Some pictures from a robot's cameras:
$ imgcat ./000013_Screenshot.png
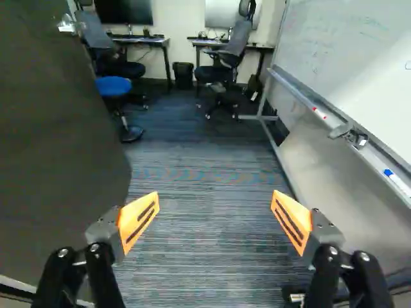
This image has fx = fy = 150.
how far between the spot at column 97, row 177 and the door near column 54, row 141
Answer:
0.30 m
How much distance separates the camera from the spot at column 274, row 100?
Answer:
2.25 m
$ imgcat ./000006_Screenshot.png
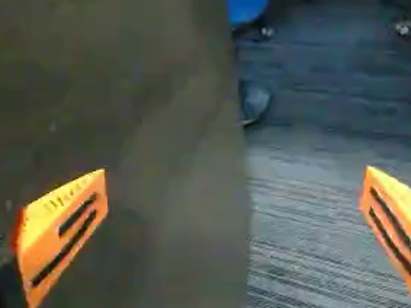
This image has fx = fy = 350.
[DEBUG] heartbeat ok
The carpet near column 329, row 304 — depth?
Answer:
1.00 m
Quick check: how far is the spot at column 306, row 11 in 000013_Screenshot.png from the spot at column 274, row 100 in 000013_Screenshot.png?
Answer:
1.22 m
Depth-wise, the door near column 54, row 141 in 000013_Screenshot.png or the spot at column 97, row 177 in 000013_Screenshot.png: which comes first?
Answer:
the door near column 54, row 141 in 000013_Screenshot.png
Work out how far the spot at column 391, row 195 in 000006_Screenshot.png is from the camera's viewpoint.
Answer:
0.15 m
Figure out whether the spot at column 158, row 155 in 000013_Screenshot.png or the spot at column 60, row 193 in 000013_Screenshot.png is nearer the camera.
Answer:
the spot at column 60, row 193 in 000013_Screenshot.png
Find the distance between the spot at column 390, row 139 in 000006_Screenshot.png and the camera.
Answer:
1.34 m
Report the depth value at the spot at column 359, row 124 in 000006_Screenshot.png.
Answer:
1.42 m
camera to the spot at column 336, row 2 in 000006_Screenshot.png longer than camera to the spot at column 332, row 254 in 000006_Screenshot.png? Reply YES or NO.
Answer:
YES
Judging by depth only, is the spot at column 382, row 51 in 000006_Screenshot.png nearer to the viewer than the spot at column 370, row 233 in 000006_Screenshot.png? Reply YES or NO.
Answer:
NO
